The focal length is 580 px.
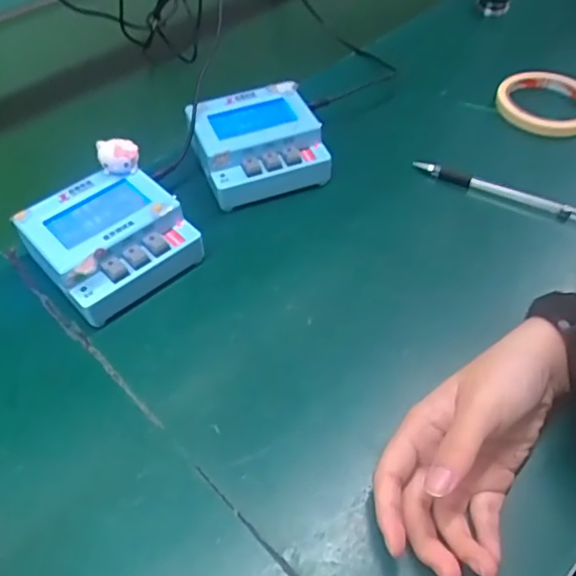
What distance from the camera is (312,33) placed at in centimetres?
74.8

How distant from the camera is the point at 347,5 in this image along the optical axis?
0.944m

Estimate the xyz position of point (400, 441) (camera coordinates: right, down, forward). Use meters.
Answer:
(0.062, 0.084, 0.316)

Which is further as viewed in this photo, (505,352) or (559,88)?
(559,88)

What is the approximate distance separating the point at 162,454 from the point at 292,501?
85 mm

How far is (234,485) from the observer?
1.131ft

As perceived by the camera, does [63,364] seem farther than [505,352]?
Yes

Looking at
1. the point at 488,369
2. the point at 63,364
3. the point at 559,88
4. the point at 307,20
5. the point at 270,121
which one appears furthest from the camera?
the point at 307,20

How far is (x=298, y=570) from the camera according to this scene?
31.4 centimetres

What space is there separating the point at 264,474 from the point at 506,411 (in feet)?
0.479

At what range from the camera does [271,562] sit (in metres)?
0.316

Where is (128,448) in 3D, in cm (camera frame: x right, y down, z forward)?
(-9.8, 9.9, 35.6)

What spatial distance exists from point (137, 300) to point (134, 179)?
9.5cm

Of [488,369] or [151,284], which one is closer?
[488,369]

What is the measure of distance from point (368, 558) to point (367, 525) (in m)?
0.017

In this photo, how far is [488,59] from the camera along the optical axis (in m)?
0.793

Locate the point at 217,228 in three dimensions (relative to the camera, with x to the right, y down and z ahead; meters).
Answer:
(-0.058, -0.049, 0.475)

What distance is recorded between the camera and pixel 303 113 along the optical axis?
49.0cm

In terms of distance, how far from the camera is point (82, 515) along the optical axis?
0.332 metres

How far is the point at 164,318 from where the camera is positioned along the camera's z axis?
16.44 inches

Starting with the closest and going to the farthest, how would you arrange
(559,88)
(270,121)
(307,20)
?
(270,121) < (559,88) < (307,20)

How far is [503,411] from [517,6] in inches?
24.92

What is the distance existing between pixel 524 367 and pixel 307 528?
0.151 metres
